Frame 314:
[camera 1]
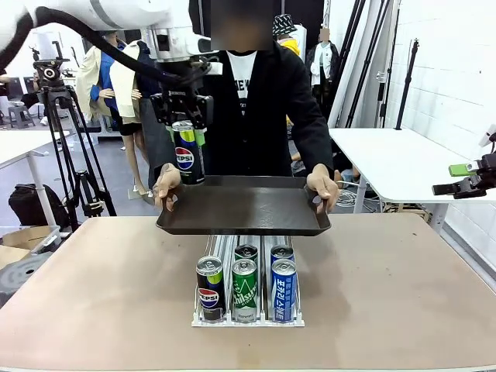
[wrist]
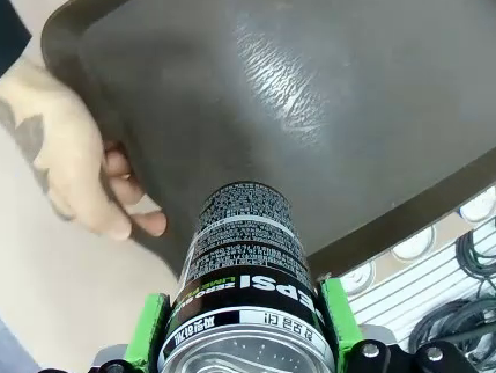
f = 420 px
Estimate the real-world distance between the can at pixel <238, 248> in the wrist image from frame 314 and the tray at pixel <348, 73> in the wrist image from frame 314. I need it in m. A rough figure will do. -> roughly 0.22 meters
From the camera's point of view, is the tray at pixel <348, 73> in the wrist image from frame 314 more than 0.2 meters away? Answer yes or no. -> yes
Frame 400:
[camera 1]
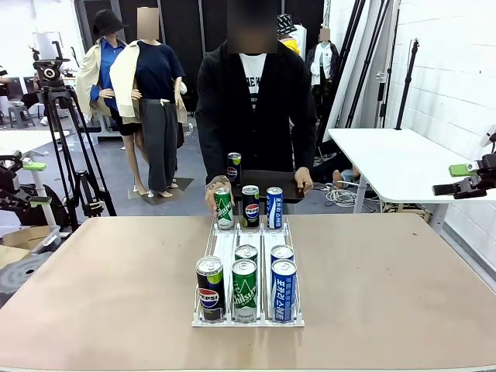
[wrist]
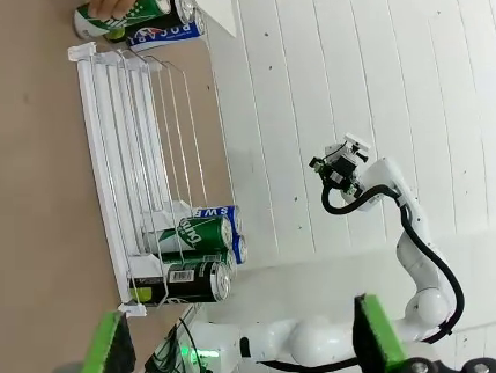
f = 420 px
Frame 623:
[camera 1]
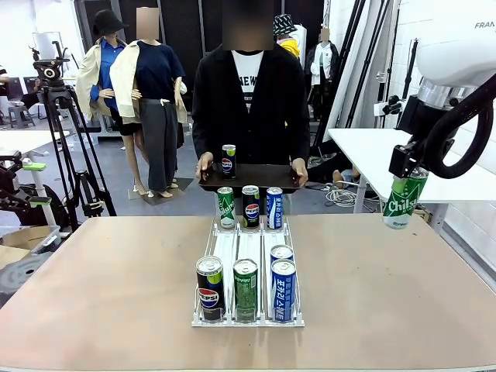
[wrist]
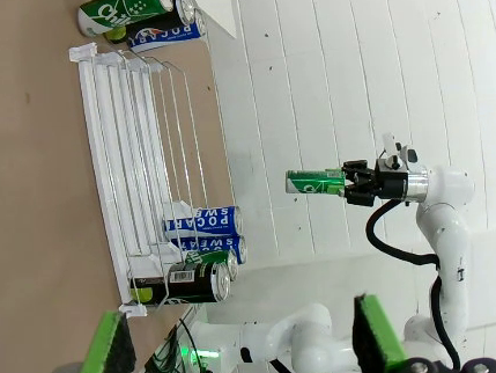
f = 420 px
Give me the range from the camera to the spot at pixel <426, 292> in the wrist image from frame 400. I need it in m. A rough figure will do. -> roughly 0.99 meters
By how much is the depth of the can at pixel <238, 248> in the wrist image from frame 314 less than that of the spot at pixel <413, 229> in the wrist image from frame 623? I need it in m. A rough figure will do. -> 1.87 meters
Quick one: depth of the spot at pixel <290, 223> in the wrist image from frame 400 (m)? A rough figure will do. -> roughly 2.12 meters
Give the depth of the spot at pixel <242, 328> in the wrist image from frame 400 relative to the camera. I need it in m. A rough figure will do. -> roughly 1.10 meters
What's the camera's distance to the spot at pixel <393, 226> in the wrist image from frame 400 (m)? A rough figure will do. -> roughly 2.02 meters
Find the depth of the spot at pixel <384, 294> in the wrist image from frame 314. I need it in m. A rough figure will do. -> roughly 0.74 meters
